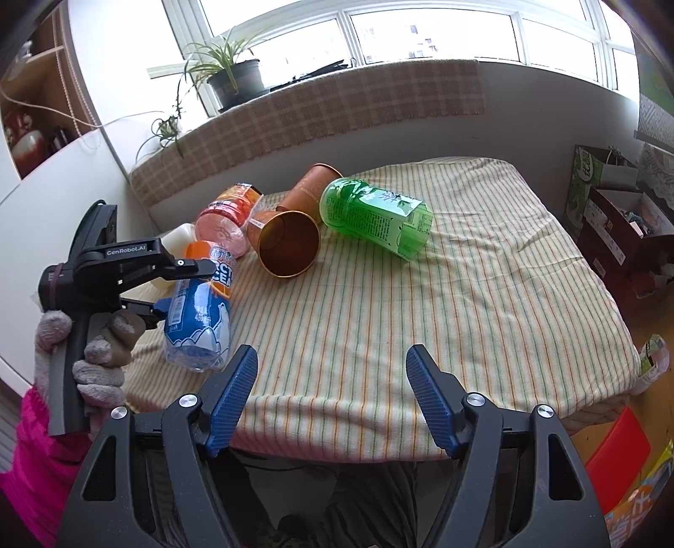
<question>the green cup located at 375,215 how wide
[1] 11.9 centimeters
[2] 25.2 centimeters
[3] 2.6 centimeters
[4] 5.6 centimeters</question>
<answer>4</answer>
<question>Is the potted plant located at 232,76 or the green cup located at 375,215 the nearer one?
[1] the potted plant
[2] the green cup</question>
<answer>2</answer>
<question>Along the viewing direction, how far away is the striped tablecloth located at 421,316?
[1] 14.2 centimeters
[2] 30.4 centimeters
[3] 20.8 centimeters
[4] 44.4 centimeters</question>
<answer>3</answer>
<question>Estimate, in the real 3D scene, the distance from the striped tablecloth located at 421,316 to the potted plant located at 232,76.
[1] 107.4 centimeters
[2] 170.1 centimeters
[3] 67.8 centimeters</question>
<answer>3</answer>
